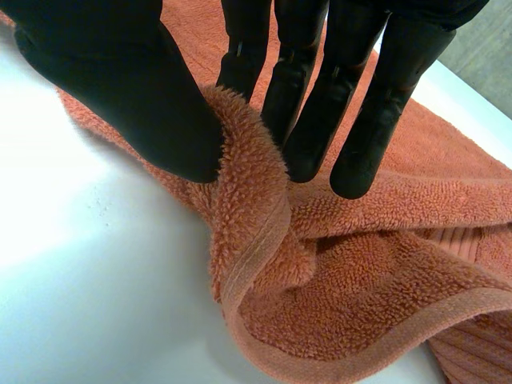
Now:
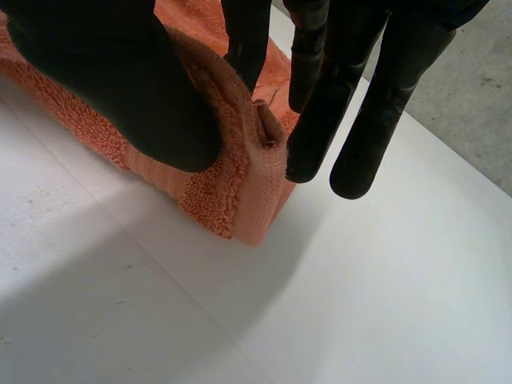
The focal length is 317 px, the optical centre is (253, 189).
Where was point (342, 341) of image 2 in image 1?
out of view
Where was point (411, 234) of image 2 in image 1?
out of view
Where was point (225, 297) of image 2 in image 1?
out of view
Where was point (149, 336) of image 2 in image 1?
out of view
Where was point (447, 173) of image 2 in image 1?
out of view
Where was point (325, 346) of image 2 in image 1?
out of view
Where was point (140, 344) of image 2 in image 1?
out of view
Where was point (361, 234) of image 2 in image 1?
out of view
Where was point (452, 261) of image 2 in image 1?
out of view
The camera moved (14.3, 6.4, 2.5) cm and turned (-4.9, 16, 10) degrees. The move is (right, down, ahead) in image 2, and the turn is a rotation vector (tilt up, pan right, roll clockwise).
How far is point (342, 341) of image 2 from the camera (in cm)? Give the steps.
In image 1: out of view, so can't triangulate
Estimated depth ≈ 16.2 cm
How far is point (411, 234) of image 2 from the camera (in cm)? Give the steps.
In image 1: out of view, so can't triangulate
Estimated depth ≈ 26.1 cm
